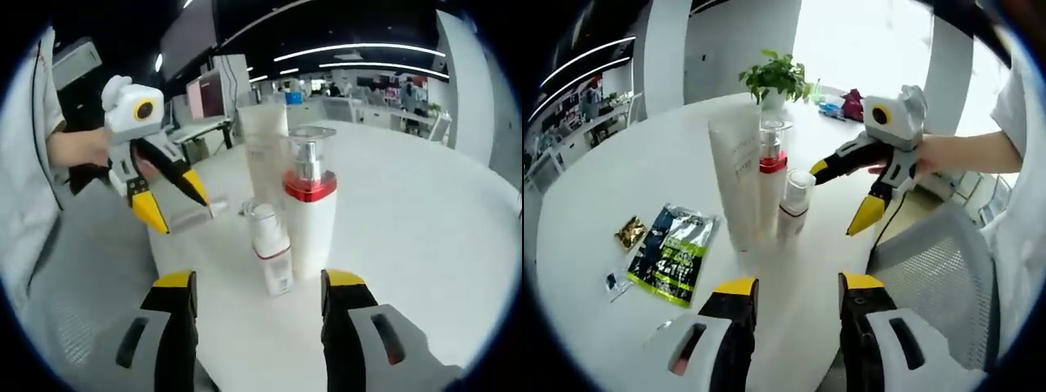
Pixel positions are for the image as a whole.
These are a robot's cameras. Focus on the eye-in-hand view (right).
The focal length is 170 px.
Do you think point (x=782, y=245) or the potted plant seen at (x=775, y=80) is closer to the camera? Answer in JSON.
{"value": "point (x=782, y=245)"}

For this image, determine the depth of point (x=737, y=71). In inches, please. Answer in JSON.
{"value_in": 87.1}

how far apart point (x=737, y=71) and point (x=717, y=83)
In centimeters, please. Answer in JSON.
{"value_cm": 47.1}

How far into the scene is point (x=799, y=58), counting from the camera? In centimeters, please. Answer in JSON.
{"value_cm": 186.1}

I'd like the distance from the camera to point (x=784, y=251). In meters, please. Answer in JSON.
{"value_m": 0.244}

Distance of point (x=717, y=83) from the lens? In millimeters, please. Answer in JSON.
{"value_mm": 2418}

